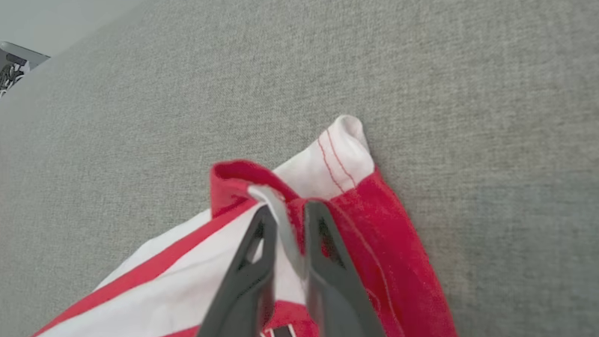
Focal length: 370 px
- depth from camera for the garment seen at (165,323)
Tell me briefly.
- 15.2 centimetres from the camera.
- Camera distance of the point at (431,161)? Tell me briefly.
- Maybe 12.3 centimetres.
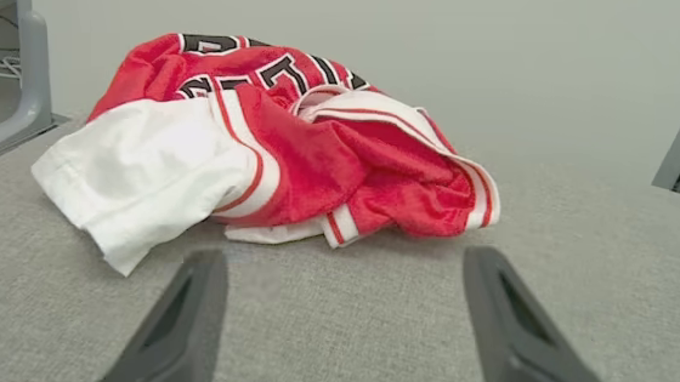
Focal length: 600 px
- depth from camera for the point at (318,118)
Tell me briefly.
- 32.8 centimetres from the camera.
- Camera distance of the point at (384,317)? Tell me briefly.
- Maybe 26.4 centimetres.
